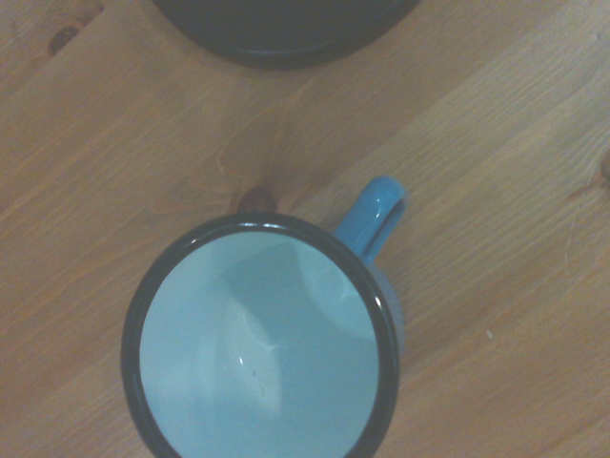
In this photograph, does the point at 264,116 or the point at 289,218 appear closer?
the point at 289,218

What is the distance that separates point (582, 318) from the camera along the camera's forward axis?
225mm

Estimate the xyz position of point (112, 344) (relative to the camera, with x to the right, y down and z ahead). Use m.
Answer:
(-0.091, 0.052, 0.278)

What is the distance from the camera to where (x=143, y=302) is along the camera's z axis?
196 mm

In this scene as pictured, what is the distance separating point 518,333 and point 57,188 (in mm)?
224

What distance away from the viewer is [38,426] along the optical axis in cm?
28.6

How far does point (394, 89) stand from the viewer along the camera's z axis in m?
0.248

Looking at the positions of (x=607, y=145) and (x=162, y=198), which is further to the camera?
(x=162, y=198)

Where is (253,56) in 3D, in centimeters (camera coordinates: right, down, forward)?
(-2.2, -7.9, 25.6)

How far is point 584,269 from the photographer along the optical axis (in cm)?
22.5

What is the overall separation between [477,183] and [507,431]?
0.100 metres

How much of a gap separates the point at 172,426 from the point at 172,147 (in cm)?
13.3

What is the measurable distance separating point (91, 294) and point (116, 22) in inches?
5.24

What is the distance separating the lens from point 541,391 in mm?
228

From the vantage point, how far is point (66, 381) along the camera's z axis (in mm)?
283

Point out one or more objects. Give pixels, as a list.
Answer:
- mug [262, 354]

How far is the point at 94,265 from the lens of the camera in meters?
0.282

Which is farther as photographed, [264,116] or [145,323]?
[264,116]
